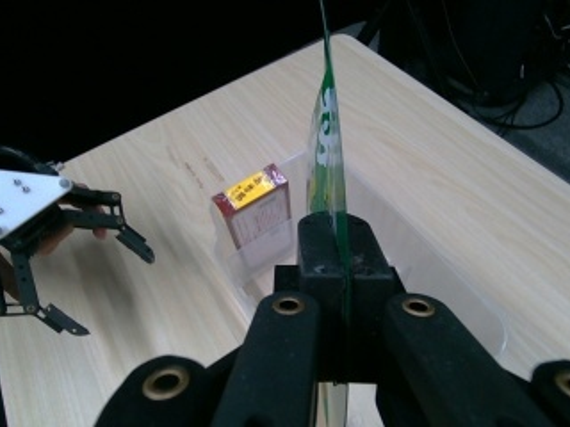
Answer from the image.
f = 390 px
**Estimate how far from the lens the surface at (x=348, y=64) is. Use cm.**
Maybe 58.6 centimetres.

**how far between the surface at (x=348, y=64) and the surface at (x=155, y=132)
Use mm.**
About 302 millimetres.

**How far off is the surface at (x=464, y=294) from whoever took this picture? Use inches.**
It's 11.4 inches away.

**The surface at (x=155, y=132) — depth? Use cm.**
54.7 centimetres or so.

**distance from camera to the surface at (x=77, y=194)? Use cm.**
Maybe 33.4 centimetres.

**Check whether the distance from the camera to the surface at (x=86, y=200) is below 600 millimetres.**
yes

